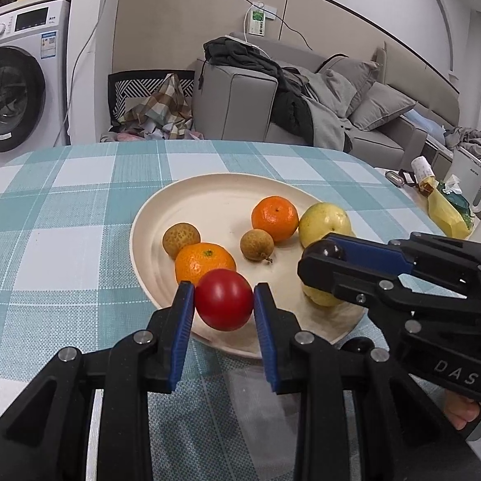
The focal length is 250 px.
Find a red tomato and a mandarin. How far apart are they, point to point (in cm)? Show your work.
Red tomato: pixel (222, 295), depth: about 11.3 cm
Mandarin: pixel (199, 258), depth: about 15.4 cm
Offset in the image plane: about 1.8 cm
Depth offset = 15.4 - 11.3 = 4.1 cm
Distance = sqrt(offset in the image plane^2 + depth offset^2) = sqrt(1.8^2 + 4.1^2) = 4.5 cm
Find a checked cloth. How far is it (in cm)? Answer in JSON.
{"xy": [32, 274], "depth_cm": 15.8}
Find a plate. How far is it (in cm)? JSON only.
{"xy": [218, 204], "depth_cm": 25.2}
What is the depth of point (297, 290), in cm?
18.8
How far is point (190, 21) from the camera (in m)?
1.120
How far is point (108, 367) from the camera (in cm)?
6.2
